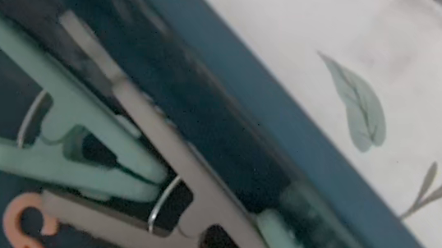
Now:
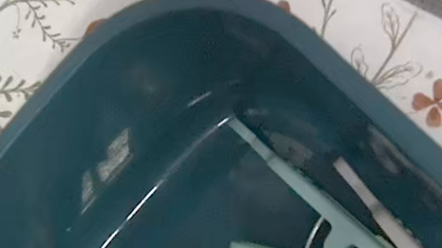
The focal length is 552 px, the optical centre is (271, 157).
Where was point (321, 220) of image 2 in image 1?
[42, 94]
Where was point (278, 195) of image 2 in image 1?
out of view
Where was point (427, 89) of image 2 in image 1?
out of view
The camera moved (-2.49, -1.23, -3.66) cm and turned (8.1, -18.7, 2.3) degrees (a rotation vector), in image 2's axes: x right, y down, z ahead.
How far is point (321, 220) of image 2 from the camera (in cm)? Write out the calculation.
In image 1: (42, 94)
Lens distortion: small, but non-square pixels can throw off triangulation
Estimated depth ≈ 17.7 cm
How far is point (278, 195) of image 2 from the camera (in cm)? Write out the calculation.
In image 1: out of view, so can't triangulate
Estimated depth ≈ 18.8 cm
